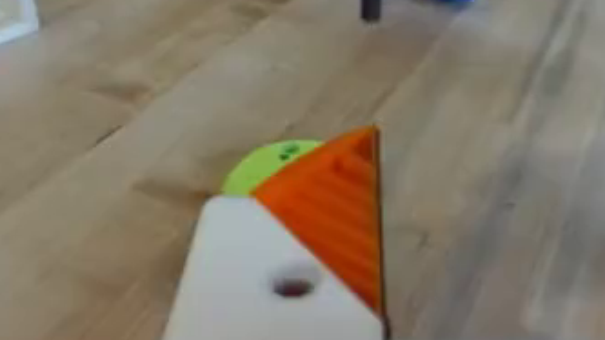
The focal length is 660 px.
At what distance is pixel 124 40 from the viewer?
1.714 ft

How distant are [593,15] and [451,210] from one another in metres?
0.326

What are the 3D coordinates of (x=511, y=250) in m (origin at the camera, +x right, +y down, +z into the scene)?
(0.121, 0.046, 0.374)

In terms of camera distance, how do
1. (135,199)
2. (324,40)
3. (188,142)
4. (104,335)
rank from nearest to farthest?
(104,335)
(135,199)
(188,142)
(324,40)

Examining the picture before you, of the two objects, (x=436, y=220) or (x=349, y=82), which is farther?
(x=349, y=82)

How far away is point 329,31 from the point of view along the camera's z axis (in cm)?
54.8

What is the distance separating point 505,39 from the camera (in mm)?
557

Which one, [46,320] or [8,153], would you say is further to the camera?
[8,153]

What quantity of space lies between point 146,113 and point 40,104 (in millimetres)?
69

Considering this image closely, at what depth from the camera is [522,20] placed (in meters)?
0.585

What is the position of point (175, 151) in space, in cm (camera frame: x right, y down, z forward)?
(-7.8, -1.2, 42.8)

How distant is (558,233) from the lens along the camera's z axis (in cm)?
38.5

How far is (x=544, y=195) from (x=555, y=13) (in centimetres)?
26.5

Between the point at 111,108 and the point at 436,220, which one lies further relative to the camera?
the point at 111,108

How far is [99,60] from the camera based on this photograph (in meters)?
0.499

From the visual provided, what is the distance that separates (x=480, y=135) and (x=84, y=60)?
291 mm

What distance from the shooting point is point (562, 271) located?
14.33 inches

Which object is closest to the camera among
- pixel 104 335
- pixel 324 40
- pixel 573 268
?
pixel 104 335

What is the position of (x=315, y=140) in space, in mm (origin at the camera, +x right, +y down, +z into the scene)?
(9, -20, 440)

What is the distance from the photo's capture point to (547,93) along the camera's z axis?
497 millimetres

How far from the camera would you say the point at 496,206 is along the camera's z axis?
1.315 ft

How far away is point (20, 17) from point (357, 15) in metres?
0.264

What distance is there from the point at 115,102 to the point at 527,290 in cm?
29.2
